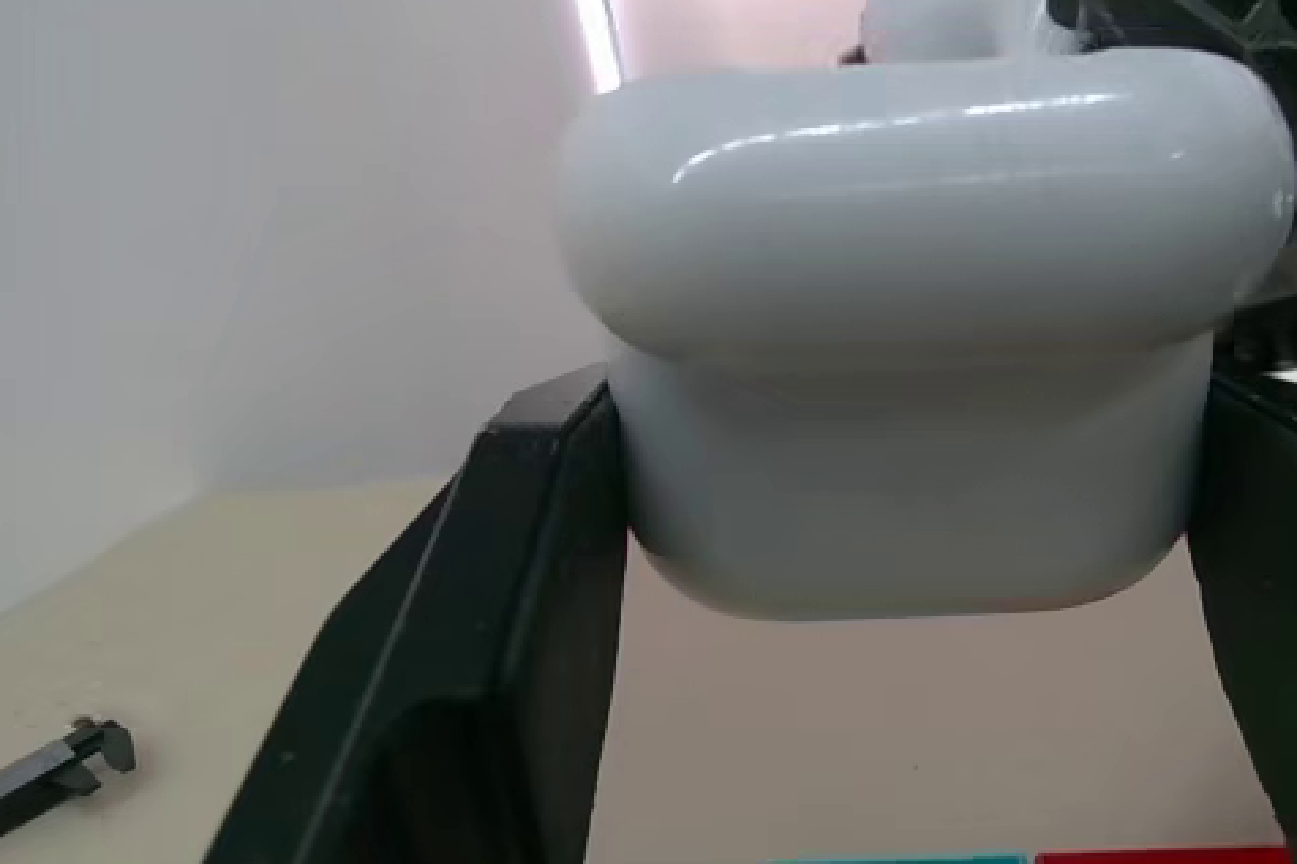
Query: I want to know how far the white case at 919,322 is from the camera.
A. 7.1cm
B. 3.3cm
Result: A
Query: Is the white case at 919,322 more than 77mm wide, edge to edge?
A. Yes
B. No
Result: B
